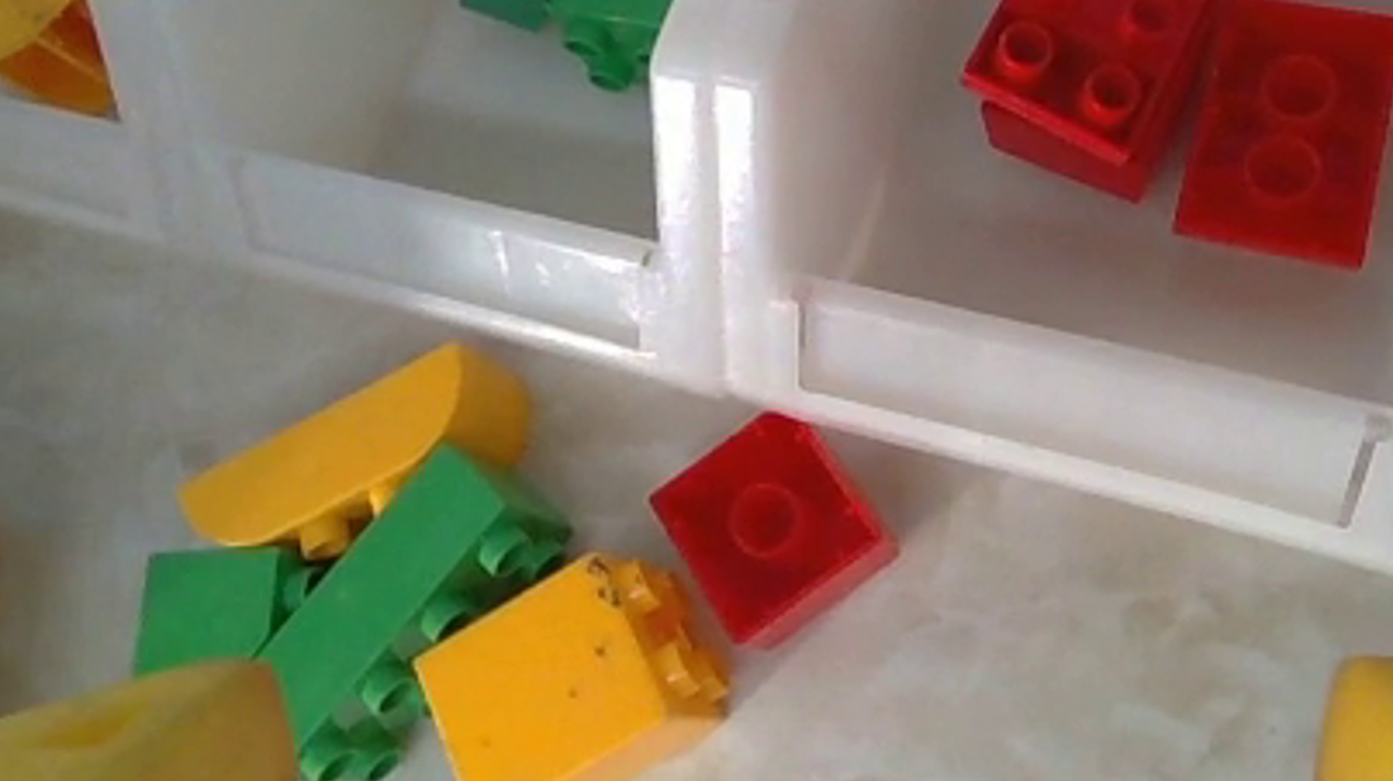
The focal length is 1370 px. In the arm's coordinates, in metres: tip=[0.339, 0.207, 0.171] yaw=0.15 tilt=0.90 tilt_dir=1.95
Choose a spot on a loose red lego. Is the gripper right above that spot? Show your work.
Loose red lego: at (772, 530)
Going straight down, the gripper lands at: (1054, 776)
Offset right in the image ≈ -0.044 m
Offset up in the image ≈ 0.041 m
Image right, in the arm's axes = (cos(yaw), sin(yaw)) = (cos(0.15), sin(0.15)) = (0.989, 0.149)
Image up, in the arm's axes = (-sin(yaw), cos(yaw)) = (-0.149, 0.989)
Move = offset right × image right + offset up × image up = -0.044 × (0.989, 0.149) + 0.041 × (-0.149, 0.989) = (-0.050, 0.034) m
New position = tip + move = (0.339, 0.207) + (-0.050, 0.034) = (0.289, 0.241) m
Distance to move = √((-0.050)² + 0.034²) = 0.060 m
Lined up (within 0.02 m)? 0.060 ≥ 0.02, so no
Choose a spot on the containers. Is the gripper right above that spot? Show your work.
Containers: at (731, 63)
Going straight down, the gripper lands at: (1054, 776)
Offset right in the image ≈ -0.032 m
Offset up in the image ≈ 0.101 m
Image right, in the arm's axes = (cos(yaw), sin(yaw)) = (cos(0.15), sin(0.15)) = (0.989, 0.149)
Image up, in the arm's axes = (-sin(yaw), cos(yaw)) = (-0.149, 0.989)
Move = offset right × image right + offset up × image up = -0.032 × (0.989, 0.149) + 0.101 × (-0.149, 0.989) = (-0.047, 0.095) m
New position = tip + move = (0.339, 0.207) + (-0.047, 0.095) = (0.292, 0.302) m
Distance to move = √((-0.047)² + 0.095²) = 0.106 m
Lined up (within 0.02 m)? 0.106 ≥ 0.02, so no
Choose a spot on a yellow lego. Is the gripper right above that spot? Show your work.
Yellow lego: at (558, 685)
Going straight down, the gripper lands at: (1054, 776)
Offset right in the image ≈ -0.079 m
Offset up in the image ≈ 0.015 m
Image right, in the arm's axes = (cos(yaw), sin(yaw)) = (cos(0.15), sin(0.15)) = (0.989, 0.149)
Image up, in the arm's axes = (-sin(yaw), cos(yaw)) = (-0.149, 0.989)
Move = offset right × image right + offset up × image up = -0.079 × (0.989, 0.149) + 0.015 × (-0.149, 0.989) = (-0.080, 0.003) m
New position = tip + move = (0.339, 0.207) + (-0.080, 0.003) = (0.259, 0.210) m
Distance to move = √((-0.080)² + 0.003²) = 0.080 m
Lined up (within 0.02 m)? 0.080 ≥ 0.02, so no
